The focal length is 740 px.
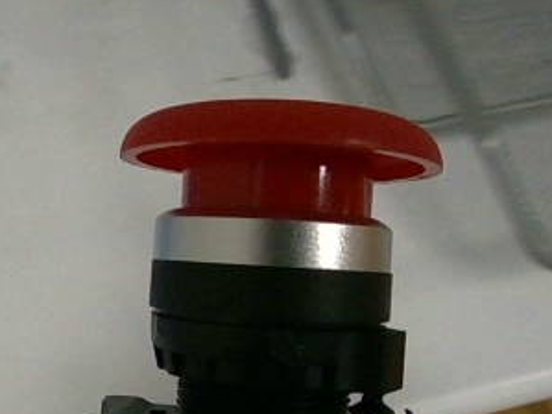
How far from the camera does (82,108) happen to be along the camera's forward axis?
15.23 inches

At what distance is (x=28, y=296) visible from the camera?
1.055 feet

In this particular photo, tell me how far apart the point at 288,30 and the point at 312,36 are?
0.046 feet

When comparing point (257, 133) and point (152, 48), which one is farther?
point (152, 48)

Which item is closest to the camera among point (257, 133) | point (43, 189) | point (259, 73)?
point (257, 133)

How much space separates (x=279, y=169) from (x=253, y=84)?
333 millimetres

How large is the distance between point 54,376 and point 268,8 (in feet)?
0.790

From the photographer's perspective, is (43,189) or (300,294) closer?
(300,294)

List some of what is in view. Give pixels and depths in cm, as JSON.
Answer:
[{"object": "button", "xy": [279, 246], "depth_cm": 8.0}]

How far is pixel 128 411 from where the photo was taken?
91mm

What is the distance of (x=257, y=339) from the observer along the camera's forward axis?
0.257 feet

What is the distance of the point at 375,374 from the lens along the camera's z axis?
0.272ft

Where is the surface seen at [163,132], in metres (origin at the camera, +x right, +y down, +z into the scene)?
(-0.013, -0.008, 0.082)

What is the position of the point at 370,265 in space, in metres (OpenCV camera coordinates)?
(0.010, 0.007, 0.084)

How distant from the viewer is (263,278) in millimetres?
79

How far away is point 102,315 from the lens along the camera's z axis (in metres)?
0.322

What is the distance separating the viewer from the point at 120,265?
33.8 centimetres
